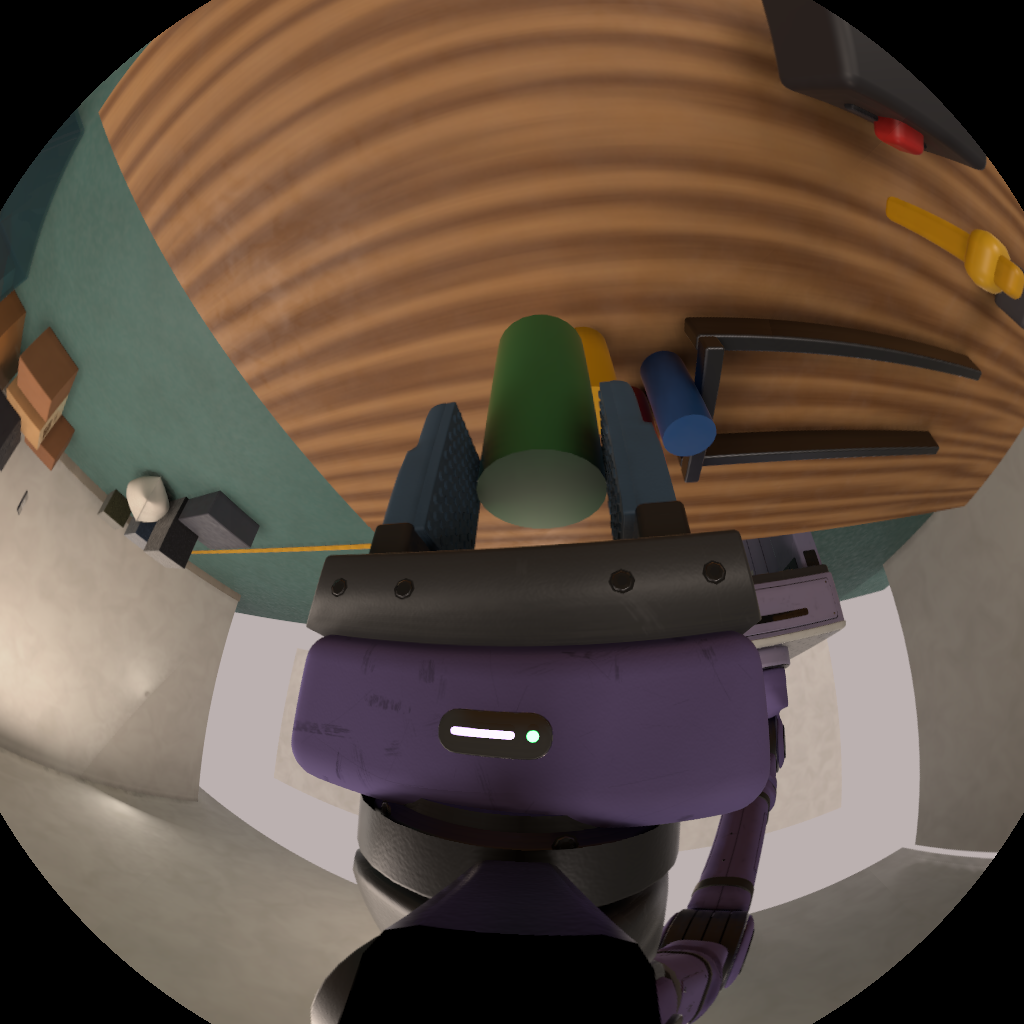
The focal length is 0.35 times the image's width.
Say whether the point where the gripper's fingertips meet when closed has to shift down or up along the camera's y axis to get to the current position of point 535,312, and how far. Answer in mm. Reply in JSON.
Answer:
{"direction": "up", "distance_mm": 150}

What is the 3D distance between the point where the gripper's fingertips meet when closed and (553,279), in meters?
0.21

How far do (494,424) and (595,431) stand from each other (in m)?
0.04

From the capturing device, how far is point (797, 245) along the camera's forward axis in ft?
0.59

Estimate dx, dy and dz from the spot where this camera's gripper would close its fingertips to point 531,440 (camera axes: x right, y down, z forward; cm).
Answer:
(-0.2, 0.6, -1.4)

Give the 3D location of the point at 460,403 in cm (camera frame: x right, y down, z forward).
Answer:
(-5.7, -12.0, 38.1)

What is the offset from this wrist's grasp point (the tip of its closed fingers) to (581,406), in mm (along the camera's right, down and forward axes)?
(18, -10, 2)

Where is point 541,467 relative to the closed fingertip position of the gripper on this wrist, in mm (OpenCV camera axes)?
(1, 15, -10)

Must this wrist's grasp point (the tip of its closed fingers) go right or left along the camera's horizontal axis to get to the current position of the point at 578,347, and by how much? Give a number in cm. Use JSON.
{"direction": "right", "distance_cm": 2.4}

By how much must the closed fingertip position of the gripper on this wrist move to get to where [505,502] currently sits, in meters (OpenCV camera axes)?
(-0.011, 0.026, 0.008)

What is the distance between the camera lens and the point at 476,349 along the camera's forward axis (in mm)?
323

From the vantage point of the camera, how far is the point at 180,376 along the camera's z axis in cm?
111.4

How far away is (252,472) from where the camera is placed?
1714mm

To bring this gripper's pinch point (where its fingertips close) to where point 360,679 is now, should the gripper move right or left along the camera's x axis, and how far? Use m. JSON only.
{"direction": "left", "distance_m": 0.038}

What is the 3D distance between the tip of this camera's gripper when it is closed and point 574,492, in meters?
0.03

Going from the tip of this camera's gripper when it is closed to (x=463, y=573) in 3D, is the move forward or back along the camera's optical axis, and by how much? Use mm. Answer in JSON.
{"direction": "back", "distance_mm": 58}

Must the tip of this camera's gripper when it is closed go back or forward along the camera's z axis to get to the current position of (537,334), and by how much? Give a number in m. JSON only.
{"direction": "forward", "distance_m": 0.026}

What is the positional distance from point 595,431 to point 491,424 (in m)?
0.04

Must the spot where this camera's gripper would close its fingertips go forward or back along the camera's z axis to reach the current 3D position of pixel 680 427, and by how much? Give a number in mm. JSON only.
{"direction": "forward", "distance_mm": 132}

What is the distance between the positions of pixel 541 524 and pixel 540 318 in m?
0.10
